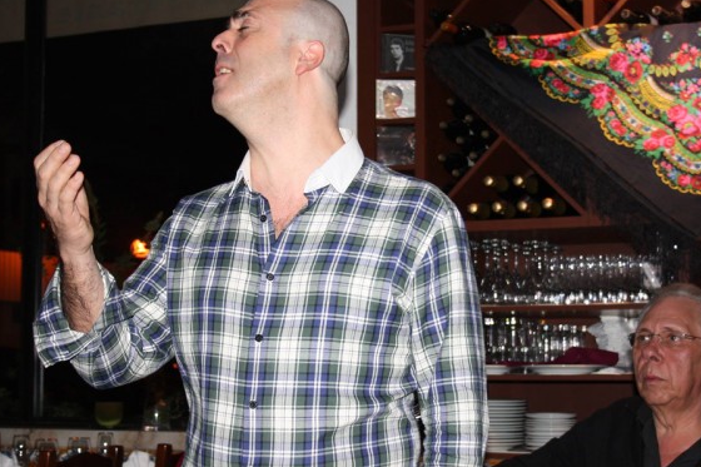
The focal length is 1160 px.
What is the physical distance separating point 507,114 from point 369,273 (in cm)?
248

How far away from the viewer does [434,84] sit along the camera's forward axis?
4181mm

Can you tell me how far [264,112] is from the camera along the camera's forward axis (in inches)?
68.8

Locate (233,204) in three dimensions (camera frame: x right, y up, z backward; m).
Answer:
(-0.18, 0.04, -1.78)

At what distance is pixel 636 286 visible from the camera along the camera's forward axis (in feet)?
12.4

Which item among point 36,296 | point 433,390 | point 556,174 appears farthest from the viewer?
point 36,296

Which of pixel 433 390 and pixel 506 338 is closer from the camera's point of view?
pixel 433 390

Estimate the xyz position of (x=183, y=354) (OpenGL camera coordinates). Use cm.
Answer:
(-24, -18, -169)

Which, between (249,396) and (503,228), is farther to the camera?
(503,228)

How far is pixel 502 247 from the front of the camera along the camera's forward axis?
13.1 feet

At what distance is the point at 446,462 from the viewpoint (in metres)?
1.54

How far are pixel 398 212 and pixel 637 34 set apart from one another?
2.42m

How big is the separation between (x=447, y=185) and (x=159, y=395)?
1678 millimetres

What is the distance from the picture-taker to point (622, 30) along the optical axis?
3.86 metres

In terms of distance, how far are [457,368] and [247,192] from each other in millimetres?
445

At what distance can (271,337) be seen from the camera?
1599mm

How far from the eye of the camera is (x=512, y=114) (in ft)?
13.1

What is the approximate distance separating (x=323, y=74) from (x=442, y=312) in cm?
46

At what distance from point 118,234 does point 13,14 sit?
1550mm

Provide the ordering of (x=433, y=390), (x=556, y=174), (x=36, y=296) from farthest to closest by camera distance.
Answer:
(x=36, y=296)
(x=556, y=174)
(x=433, y=390)

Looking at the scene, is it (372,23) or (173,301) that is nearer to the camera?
(173,301)

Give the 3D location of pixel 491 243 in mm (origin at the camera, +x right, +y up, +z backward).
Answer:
(485, -35, -4005)

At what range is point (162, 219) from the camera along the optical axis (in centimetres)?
542
